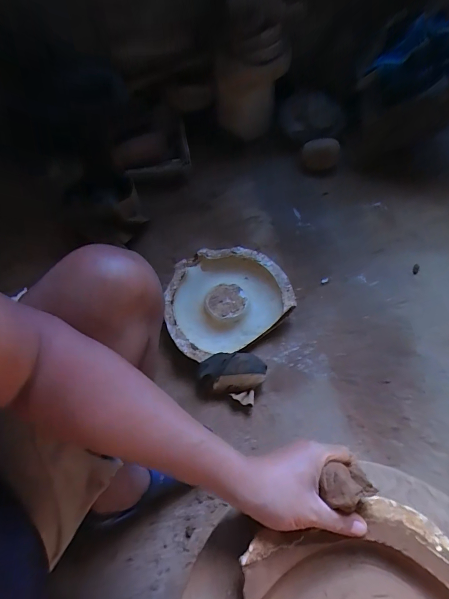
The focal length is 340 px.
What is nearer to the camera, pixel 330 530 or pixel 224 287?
pixel 330 530

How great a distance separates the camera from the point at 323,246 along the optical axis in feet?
2.996

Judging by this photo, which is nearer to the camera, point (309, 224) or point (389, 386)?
point (389, 386)

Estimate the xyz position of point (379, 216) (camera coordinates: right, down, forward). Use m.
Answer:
(0.441, -0.236, 0.966)

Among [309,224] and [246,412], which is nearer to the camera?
[246,412]

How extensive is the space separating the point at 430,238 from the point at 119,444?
92.3 cm

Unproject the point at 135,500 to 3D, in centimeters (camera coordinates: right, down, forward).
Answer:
(-14.9, 33.8, 57.0)

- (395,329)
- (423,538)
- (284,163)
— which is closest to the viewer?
(423,538)

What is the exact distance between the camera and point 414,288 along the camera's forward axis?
84.2 centimetres

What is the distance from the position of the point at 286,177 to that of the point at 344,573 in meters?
0.928

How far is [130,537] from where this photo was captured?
25.06 inches

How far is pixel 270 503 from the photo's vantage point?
1.058 feet

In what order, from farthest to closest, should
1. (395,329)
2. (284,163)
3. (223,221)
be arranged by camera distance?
(284,163), (223,221), (395,329)

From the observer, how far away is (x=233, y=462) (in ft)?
1.092

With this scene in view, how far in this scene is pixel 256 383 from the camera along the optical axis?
0.714 m

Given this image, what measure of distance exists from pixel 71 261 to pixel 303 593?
0.414 m

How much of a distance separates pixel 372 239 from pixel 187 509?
78.7 centimetres

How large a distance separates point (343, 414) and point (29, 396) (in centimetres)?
61.2

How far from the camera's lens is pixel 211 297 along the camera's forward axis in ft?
2.583

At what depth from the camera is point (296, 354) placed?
77.8 cm

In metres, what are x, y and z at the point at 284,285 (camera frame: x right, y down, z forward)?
(0.137, -0.033, 0.777)

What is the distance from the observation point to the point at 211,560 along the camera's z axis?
38.7 cm

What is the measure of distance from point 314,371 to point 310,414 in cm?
9.6
